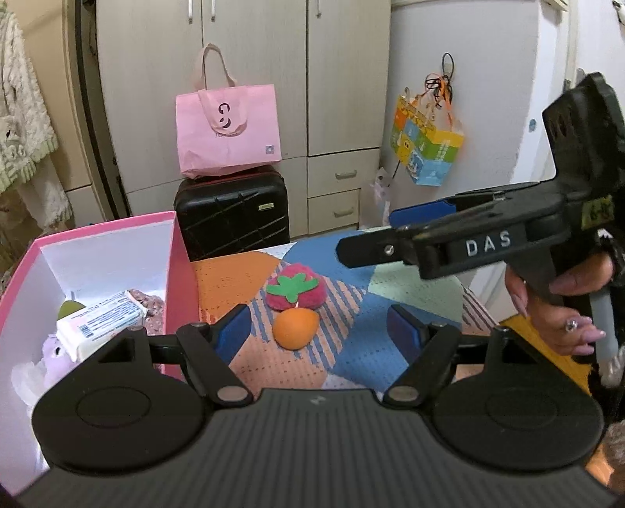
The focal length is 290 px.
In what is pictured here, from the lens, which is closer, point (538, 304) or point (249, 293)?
point (538, 304)

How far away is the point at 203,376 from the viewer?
0.066 m

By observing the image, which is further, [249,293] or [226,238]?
[226,238]

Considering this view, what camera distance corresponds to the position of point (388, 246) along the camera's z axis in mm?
154

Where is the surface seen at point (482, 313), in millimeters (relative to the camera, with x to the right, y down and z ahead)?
(212, 91, 319)

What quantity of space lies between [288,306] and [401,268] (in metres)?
0.171

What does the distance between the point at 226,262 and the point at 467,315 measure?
32.2 cm

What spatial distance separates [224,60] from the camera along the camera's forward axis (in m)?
0.773

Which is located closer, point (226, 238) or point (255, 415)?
point (255, 415)

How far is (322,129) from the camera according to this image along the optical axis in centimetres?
105.7

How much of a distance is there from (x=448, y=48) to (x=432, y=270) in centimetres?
92.6

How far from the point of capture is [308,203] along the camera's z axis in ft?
4.043

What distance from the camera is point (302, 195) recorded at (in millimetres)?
1193

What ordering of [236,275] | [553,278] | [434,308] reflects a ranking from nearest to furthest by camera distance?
1. [553,278]
2. [434,308]
3. [236,275]

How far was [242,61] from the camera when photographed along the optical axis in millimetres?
795

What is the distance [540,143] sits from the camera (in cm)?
56.8

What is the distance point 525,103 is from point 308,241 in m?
0.625

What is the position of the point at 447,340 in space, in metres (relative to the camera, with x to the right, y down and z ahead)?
(0.043, 0.033, 0.085)

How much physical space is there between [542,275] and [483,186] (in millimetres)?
705

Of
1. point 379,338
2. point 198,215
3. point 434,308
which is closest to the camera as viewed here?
point 379,338

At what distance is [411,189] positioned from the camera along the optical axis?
1085 mm

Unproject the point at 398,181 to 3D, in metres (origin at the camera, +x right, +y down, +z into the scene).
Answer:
(0.344, -0.248, 1.172)

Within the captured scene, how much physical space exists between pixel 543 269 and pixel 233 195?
0.811 meters
